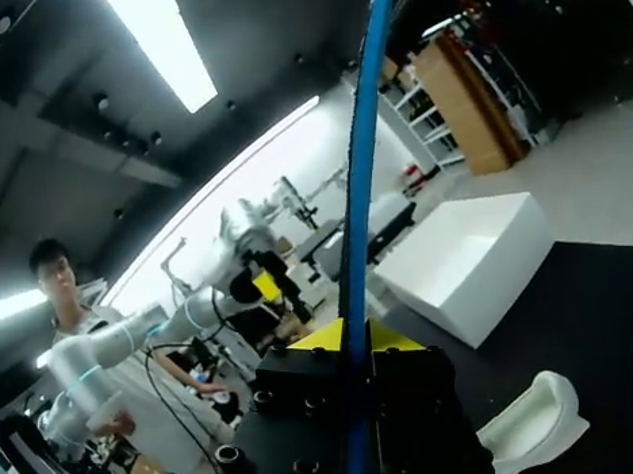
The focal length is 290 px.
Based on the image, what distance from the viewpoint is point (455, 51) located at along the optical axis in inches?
96.78

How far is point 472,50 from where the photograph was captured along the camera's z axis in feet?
7.70

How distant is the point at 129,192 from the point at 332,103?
403.2 cm

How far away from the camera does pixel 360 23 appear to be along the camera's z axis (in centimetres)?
358.1

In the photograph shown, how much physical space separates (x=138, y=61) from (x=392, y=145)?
14.350ft

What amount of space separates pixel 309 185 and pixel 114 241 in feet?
13.57

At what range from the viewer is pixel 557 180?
172.8cm

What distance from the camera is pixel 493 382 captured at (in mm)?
360

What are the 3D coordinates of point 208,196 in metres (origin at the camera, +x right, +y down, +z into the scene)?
(-1.925, -0.688, 4.816)

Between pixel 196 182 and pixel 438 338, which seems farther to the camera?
pixel 196 182

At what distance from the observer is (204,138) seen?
476.3 centimetres

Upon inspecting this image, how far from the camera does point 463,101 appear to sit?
271.0 cm

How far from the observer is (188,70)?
1671mm

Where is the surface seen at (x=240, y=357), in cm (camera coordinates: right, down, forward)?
(-64.6, 97.8, 214.5)

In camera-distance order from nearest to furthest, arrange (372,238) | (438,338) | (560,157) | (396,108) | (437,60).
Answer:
(438,338) → (372,238) → (560,157) → (437,60) → (396,108)

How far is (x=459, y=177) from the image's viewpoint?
377.8 cm

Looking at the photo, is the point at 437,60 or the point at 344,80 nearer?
the point at 437,60

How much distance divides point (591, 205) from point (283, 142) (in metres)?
4.67

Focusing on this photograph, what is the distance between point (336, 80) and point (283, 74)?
1.01 metres

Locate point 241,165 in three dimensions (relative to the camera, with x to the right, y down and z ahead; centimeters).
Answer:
(-133.5, -122.4, 479.4)

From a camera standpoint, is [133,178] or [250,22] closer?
[250,22]

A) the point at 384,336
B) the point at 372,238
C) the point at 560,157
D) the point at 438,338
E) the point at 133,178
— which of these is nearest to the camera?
the point at 384,336

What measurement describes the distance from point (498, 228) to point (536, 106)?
328.1 centimetres
